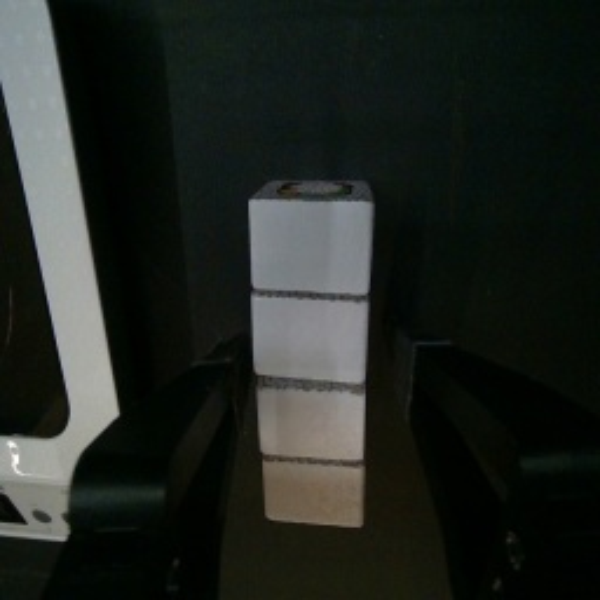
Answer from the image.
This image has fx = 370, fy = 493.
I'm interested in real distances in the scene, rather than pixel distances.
Measured point to point, pixel x=242, y=270 and pixel x=216, y=205 are 2.2 cm apart.
The segment joining pixel x=437, y=251 and pixel x=69, y=573 has a length of 12.8 cm.
From the lens, pixel x=373, y=446 is about 16.4 cm away.
Pixel x=587, y=373 lies at a distance from pixel x=17, y=493 of about 24.1 cm.
Of pixel x=17, y=493 and pixel x=587, y=373, the one in front from the camera's view is pixel x=587, y=373.
Measured from the camera, pixel x=242, y=270 is 15.2 cm away.
